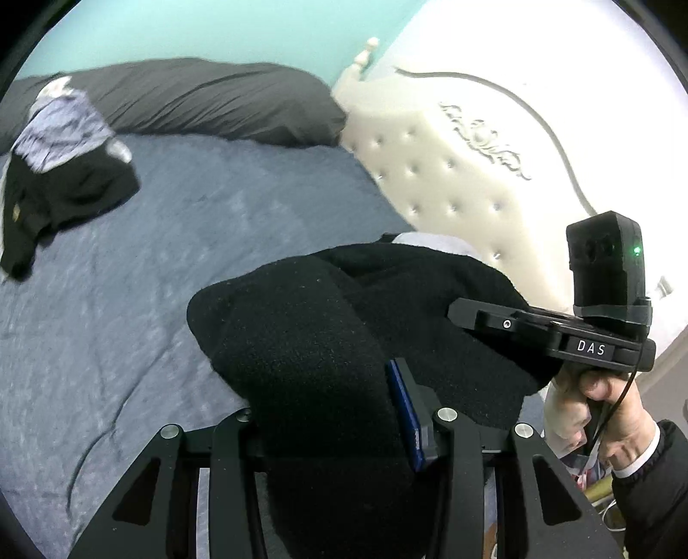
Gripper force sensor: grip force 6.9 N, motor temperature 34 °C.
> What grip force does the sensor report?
6.9 N.
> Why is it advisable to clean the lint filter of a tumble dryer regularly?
A clean lint filter allows air to flow freely, which improves drying and reduces the risk of fire.
> Farther one, pixel 144,434 or the blue-grey bedspread seen at 129,301?
The blue-grey bedspread seen at 129,301.
> Is distance camera to pixel 206,224 smaller than 60 cm?
Yes.
> If I'm looking through this camera, how far away is pixel 247,235 in cm?
46.8 cm.
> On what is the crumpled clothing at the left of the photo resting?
On the bed.
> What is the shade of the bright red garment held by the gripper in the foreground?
The garment is black, not red.
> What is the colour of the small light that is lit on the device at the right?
The small light is green.
> Does pixel 308,224 fall at a range of less than 80 cm from the camera?
Yes.
